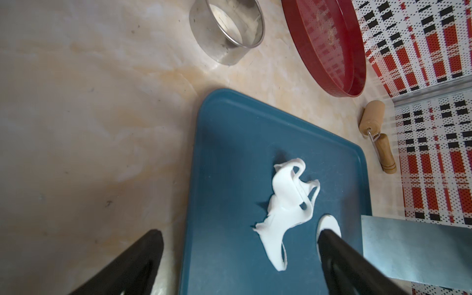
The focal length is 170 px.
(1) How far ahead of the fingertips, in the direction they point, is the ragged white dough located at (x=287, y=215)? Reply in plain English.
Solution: The forward offset of the ragged white dough located at (x=287, y=215) from the gripper's fingertips along the gripper's axis is 7.3 cm.
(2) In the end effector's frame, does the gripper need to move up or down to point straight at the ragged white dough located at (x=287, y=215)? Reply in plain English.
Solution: To aim directly at the ragged white dough located at (x=287, y=215), the end effector must shift, in its own frame, down.
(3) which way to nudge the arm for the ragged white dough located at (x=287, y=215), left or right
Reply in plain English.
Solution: To grasp the ragged white dough located at (x=287, y=215), the jaws have to slide right.
